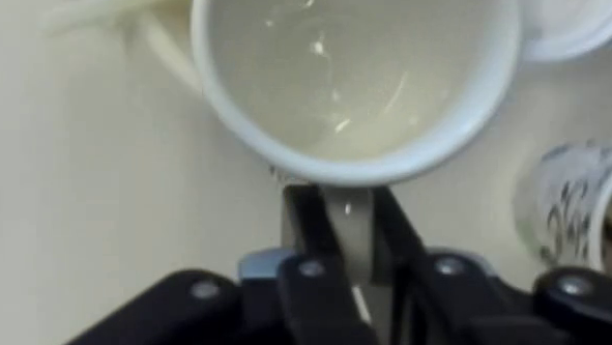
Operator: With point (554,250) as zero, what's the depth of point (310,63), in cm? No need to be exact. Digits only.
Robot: -15
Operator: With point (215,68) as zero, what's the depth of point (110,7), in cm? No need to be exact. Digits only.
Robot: 18
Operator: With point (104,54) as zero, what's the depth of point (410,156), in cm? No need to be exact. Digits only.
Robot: -19
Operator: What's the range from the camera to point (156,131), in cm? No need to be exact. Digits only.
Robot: 35
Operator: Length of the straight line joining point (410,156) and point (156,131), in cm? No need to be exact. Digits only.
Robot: 22
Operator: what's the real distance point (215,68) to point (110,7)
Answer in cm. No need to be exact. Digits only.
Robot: 20
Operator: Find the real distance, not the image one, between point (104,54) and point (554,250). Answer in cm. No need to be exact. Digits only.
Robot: 21
